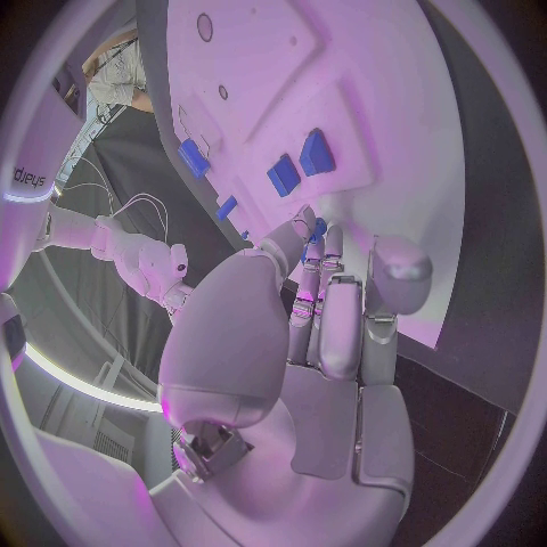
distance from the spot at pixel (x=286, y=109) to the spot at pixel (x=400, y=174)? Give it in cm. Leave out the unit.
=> 7.7
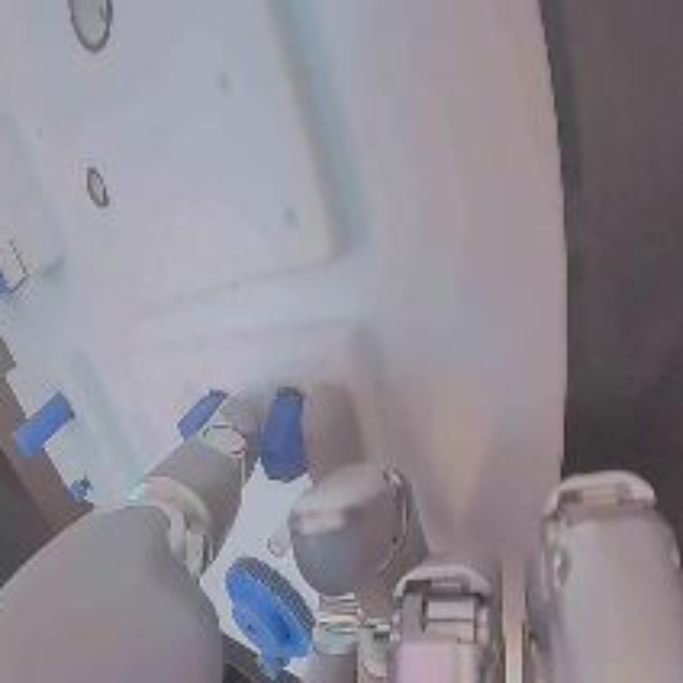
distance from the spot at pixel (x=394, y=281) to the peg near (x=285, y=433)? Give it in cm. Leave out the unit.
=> 4.7
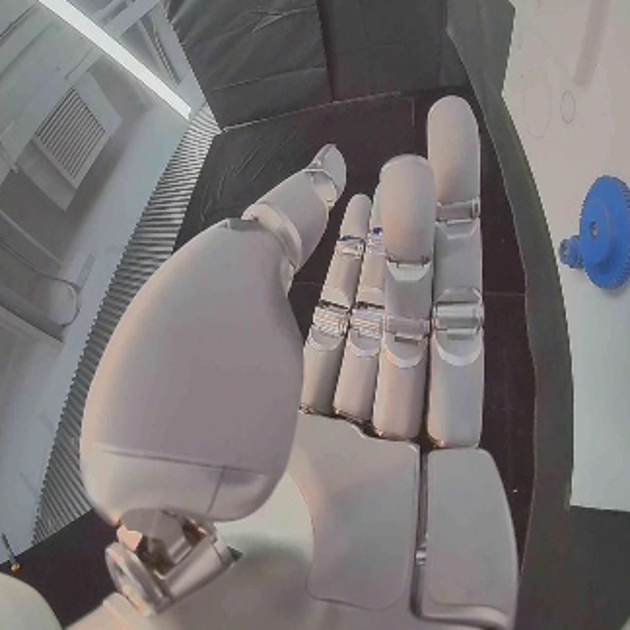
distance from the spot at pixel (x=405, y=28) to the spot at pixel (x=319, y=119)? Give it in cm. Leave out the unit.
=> 54.2
